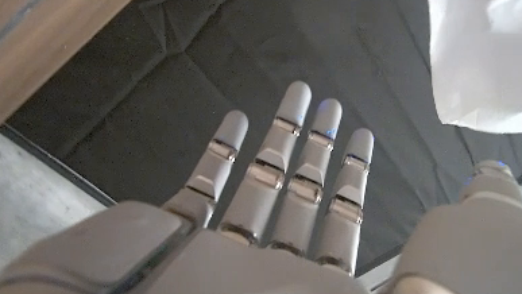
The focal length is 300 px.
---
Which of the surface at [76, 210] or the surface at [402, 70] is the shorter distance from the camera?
Closer: the surface at [402, 70]

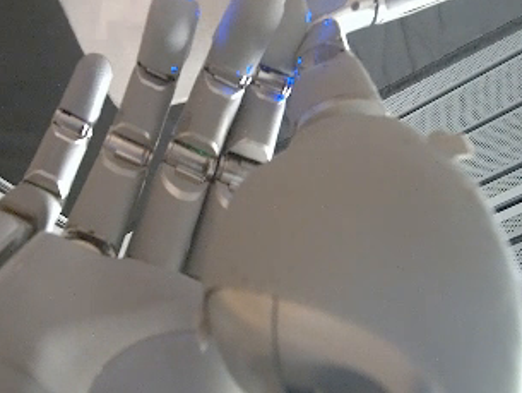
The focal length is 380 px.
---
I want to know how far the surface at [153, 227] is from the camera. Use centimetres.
I'd say 10.5 centimeters.

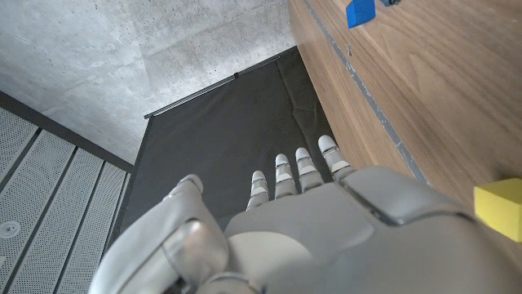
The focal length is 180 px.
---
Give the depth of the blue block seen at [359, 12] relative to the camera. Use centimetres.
Estimated at 23.0 centimeters.

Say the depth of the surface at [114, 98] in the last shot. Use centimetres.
Close to 105.4 centimeters.

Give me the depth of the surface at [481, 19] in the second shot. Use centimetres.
Maybe 77.3 centimeters.

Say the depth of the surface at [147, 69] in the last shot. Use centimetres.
Depth: 95.5 centimeters.

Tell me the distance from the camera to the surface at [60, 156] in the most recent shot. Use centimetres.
Approximately 111.3 centimeters.

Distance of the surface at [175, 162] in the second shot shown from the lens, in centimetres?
It's 11.0 centimeters away.

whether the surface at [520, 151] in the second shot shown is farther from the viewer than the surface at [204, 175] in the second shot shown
Yes.

